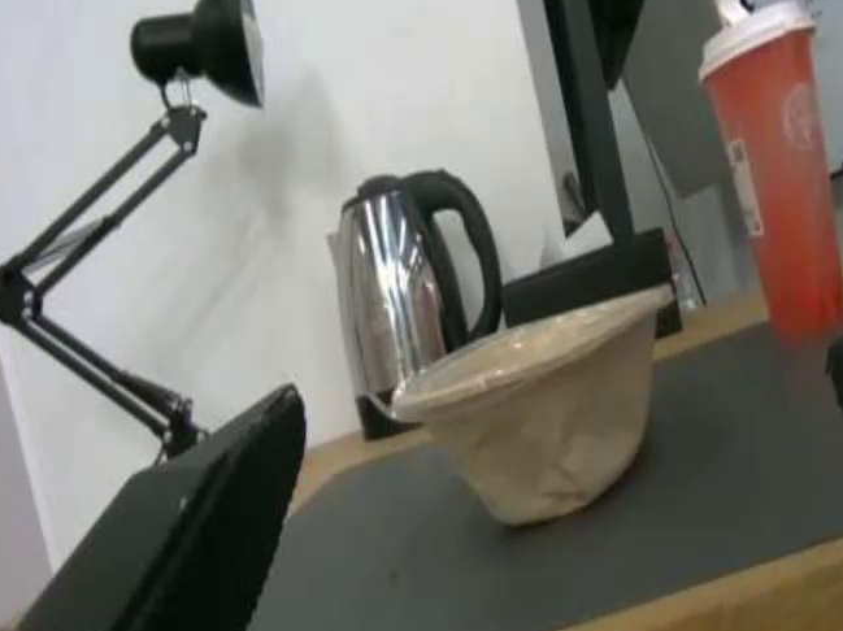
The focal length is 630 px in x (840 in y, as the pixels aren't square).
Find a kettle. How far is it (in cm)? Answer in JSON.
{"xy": [400, 303], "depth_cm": 75.7}
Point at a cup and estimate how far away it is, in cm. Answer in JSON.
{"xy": [759, 82], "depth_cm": 46.4}
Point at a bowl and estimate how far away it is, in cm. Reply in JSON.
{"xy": [538, 410], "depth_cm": 28.4}
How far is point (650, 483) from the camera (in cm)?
32.7
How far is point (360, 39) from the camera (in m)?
0.88
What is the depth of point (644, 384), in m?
0.34
